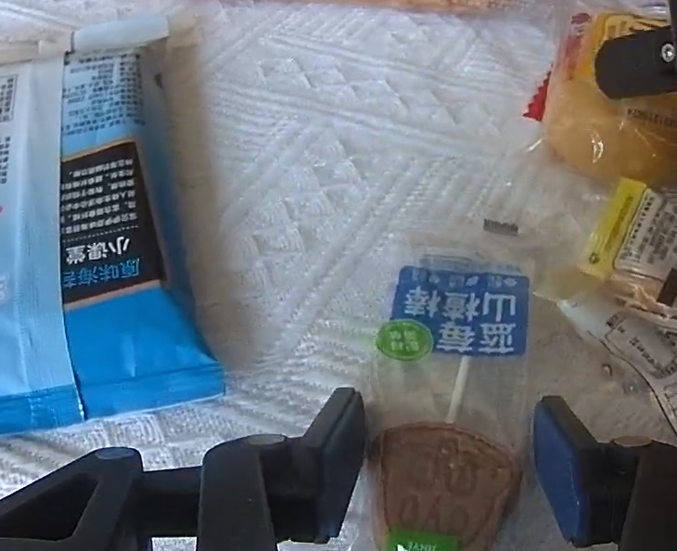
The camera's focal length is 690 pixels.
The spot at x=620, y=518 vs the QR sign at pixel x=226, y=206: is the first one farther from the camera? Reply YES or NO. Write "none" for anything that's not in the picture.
none
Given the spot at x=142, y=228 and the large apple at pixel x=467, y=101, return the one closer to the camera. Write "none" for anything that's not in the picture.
none
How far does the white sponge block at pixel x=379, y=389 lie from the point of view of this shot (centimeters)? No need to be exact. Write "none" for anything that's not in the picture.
none
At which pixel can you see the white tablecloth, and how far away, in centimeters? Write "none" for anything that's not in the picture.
x=306, y=149, 22 cm
